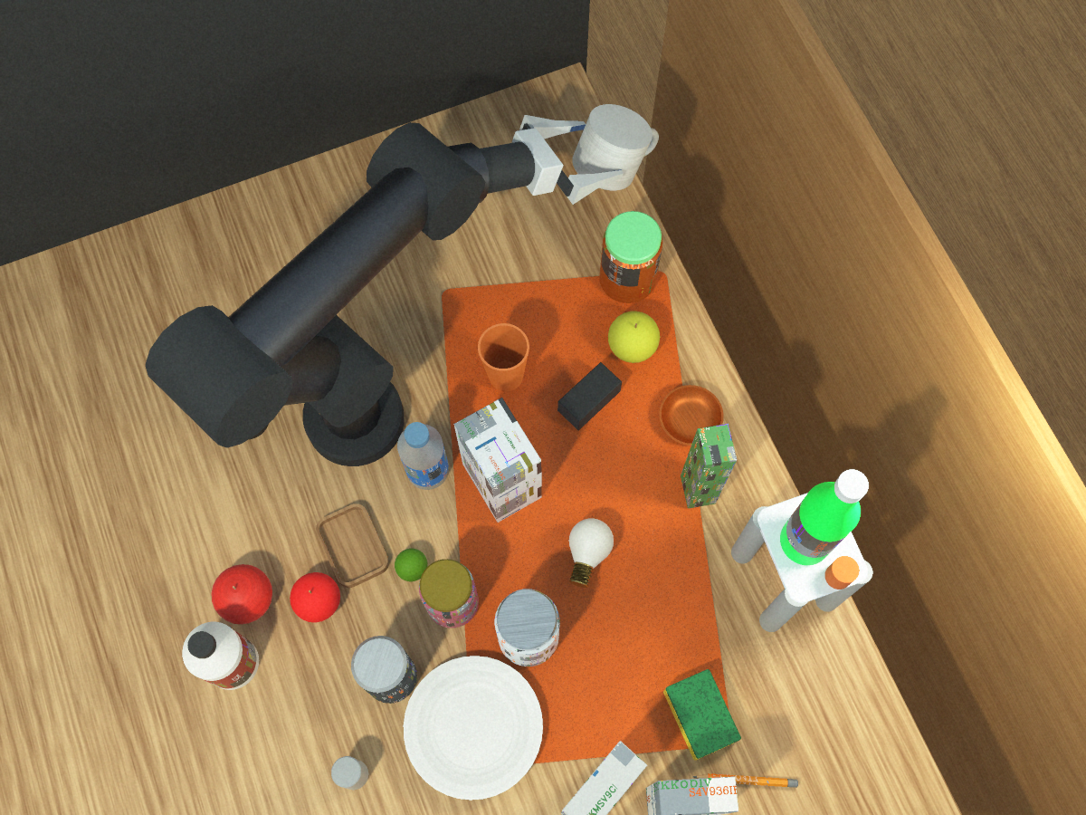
Measured from the camera, the sponge located at column 701, row 714 is 5 feet away.
Of the two, pixel column 364, row 148 and the can located at column 384, row 669, the one nearest the camera is the can located at column 384, row 669.
From the lens, the box located at column 606, row 783 is about 4 feet away.
The distance between the lens and pixel column 649, row 175 is 7 feet.
The z-distance from the camera to pixel column 310, row 198 is 6 feet.
